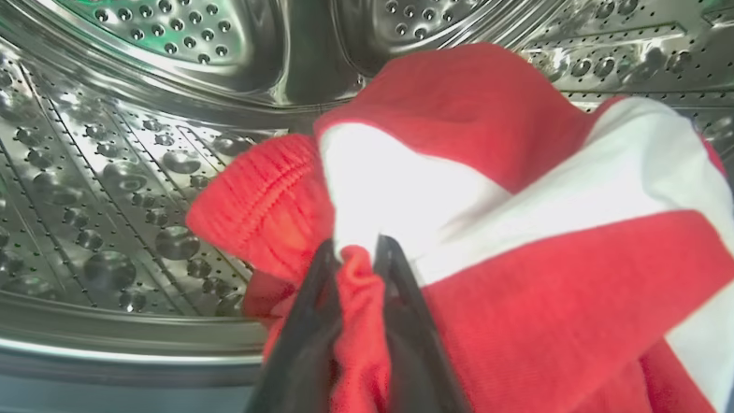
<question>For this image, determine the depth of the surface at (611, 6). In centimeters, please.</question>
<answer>30</answer>
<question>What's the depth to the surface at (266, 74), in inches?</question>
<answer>15</answer>
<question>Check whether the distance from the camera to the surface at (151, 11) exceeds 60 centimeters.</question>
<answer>Nope</answer>
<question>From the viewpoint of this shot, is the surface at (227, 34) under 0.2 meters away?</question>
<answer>Nope</answer>
